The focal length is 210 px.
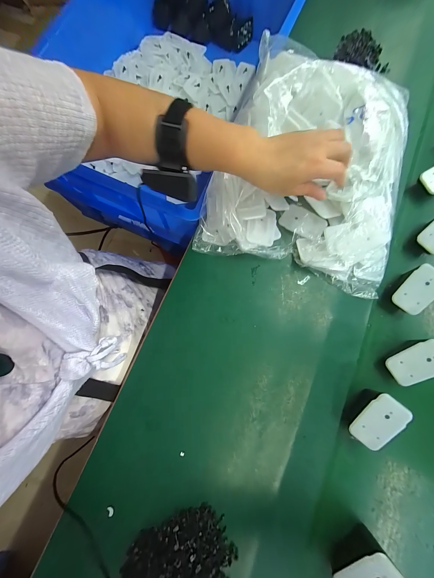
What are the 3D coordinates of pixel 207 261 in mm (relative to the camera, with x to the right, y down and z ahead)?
(-14, -43, 324)

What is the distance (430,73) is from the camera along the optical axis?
41.6 cm

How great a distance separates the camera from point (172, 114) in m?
0.221

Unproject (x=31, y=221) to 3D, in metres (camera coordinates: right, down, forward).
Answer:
(-0.171, -0.062, 0.190)

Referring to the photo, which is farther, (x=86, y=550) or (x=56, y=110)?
(x=86, y=550)

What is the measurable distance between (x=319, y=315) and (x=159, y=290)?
0.973ft

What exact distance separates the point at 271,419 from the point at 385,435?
138 millimetres

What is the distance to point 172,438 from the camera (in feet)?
0.948

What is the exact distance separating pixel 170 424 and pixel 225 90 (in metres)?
0.690

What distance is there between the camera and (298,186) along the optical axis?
0.844 ft

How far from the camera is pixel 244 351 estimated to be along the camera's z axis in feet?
1.018

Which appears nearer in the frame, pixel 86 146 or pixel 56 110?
pixel 56 110

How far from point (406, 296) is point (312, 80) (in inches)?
13.06

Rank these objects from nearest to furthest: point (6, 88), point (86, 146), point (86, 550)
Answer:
point (6, 88) → point (86, 146) → point (86, 550)

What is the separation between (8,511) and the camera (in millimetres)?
788

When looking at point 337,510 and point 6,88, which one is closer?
point 6,88

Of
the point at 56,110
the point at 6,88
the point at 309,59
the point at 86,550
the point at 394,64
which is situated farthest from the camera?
the point at 394,64

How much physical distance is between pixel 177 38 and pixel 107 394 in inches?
31.60

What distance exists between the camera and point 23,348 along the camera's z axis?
16.5 cm

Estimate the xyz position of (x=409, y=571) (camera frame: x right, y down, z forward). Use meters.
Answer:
(0.482, 0.708, 0.518)

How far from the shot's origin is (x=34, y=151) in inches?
7.04

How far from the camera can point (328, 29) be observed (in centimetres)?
48.6

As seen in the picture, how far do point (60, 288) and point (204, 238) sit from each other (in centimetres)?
20.3
